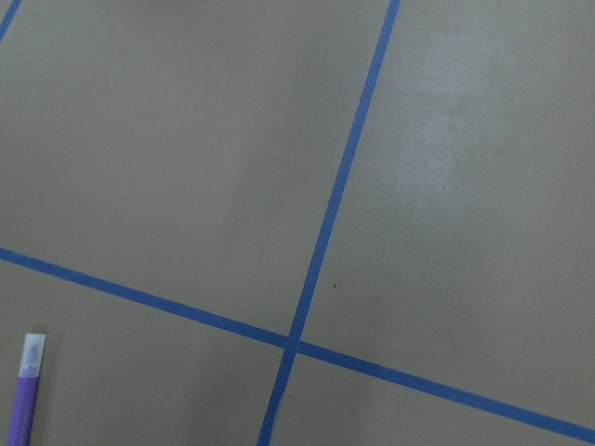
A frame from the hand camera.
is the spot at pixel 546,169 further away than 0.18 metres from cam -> yes
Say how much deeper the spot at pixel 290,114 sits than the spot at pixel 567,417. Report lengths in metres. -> 0.081
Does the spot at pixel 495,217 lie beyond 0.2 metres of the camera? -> yes
